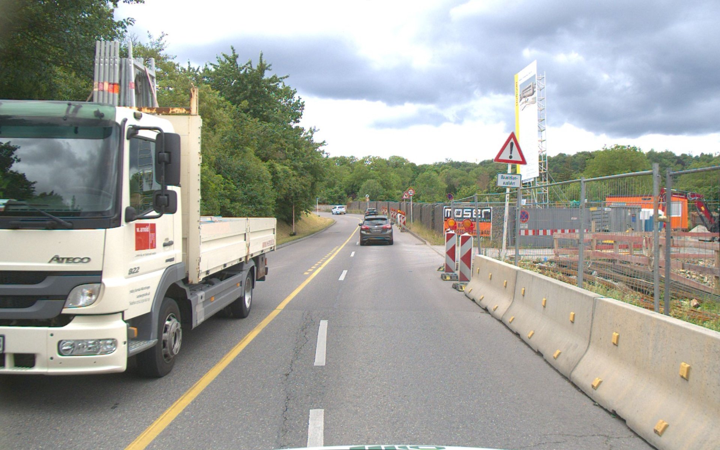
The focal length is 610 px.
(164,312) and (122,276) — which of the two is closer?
(122,276)

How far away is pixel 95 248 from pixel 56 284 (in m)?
0.42

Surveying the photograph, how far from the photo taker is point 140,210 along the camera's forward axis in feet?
17.6

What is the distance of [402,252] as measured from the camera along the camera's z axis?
25862 mm

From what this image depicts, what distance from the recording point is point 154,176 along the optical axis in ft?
18.3

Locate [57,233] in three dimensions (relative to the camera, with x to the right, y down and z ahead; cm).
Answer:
(-264, 9, 518)

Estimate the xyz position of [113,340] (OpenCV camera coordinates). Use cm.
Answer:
(-224, 101, 536)

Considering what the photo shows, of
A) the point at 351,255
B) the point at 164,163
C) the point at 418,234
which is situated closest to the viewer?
the point at 164,163

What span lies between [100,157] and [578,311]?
5474 mm

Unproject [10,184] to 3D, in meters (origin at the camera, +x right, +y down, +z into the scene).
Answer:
(-3.82, -0.37, 6.50)

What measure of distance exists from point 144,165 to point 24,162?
176cm

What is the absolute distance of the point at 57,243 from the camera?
5170 mm

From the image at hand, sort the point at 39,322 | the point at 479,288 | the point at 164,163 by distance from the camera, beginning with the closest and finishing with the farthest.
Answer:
the point at 39,322, the point at 164,163, the point at 479,288

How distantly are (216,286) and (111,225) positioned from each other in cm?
244

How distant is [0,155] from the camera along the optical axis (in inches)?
258

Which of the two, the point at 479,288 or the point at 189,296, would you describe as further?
the point at 479,288

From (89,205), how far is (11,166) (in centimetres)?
179

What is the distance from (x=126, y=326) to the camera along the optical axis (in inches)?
204

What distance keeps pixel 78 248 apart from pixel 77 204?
1.54 metres

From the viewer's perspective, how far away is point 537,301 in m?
8.30

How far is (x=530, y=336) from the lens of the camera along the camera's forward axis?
7854 mm

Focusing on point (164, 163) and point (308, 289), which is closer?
point (164, 163)

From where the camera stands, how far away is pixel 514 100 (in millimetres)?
32772
